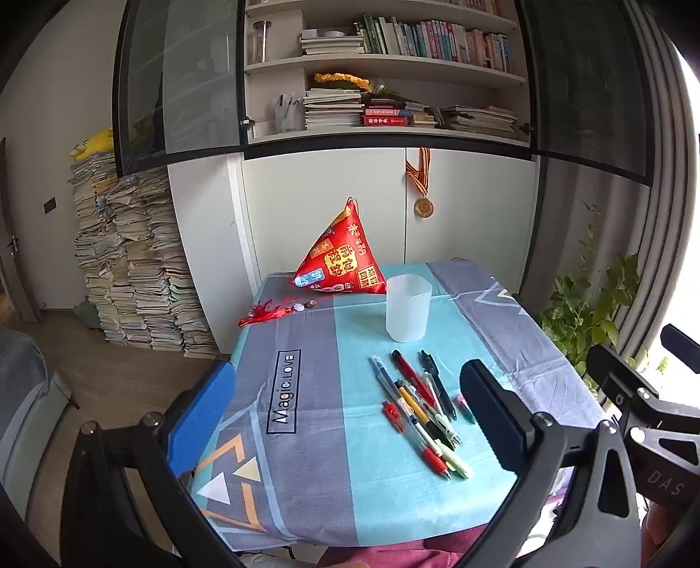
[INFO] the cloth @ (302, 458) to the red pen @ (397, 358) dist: 21 centimeters
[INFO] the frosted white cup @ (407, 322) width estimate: 7 centimeters
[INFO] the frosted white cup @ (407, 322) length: 12 centimeters
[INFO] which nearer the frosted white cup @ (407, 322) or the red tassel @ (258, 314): The frosted white cup
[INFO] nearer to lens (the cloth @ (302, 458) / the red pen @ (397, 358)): The cloth
